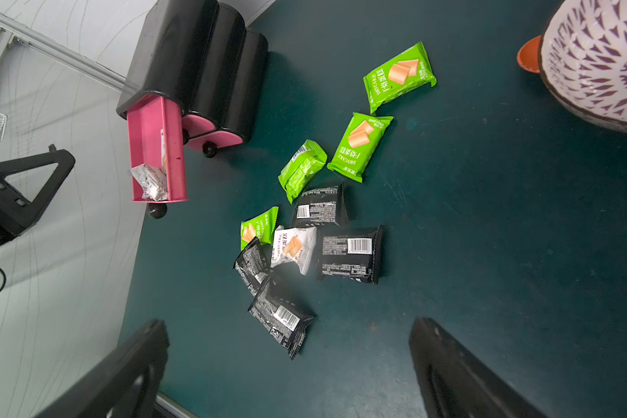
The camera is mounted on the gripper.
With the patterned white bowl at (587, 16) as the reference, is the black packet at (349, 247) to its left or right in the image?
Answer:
left
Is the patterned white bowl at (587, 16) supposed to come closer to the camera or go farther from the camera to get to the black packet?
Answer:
farther
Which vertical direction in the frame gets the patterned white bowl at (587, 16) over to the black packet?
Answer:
down
